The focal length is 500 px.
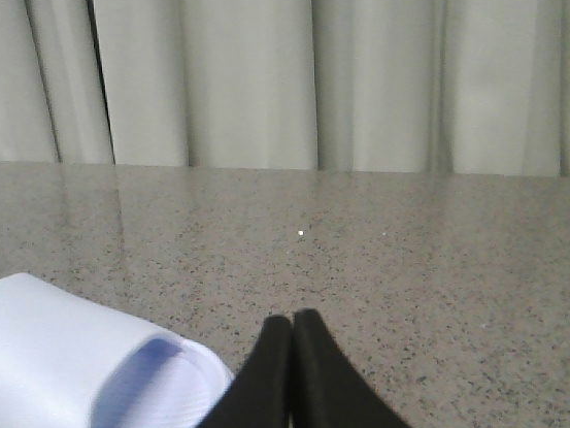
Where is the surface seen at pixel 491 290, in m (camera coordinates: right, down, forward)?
(0.142, 0.052, 0.347)

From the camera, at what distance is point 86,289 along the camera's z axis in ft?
1.16

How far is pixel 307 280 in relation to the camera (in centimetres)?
36.3

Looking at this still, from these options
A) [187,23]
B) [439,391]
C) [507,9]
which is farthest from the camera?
[187,23]

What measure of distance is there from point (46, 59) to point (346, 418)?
66.9 centimetres

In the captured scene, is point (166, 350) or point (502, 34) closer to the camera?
point (166, 350)

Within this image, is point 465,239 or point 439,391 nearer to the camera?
point 439,391

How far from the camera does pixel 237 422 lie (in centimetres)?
7.2

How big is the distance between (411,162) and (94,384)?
0.50 metres

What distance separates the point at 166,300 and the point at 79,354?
131 millimetres

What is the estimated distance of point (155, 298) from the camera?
339mm

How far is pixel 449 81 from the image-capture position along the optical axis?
595 millimetres

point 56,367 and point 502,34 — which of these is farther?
point 502,34

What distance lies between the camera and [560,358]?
10.86 inches

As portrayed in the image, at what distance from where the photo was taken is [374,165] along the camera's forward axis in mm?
627

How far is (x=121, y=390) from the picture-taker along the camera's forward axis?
22.0cm

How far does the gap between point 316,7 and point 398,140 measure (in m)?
0.18

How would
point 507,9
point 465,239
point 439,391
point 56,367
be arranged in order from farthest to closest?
point 507,9 > point 465,239 > point 439,391 > point 56,367

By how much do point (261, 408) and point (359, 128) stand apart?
0.56 meters

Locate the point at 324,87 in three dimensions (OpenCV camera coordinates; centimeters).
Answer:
(4.8, -15.4, 61.1)

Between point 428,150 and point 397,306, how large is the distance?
34.1 cm

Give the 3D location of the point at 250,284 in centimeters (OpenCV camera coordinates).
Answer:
(-2.4, 5.0, 35.7)

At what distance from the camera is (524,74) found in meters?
0.57
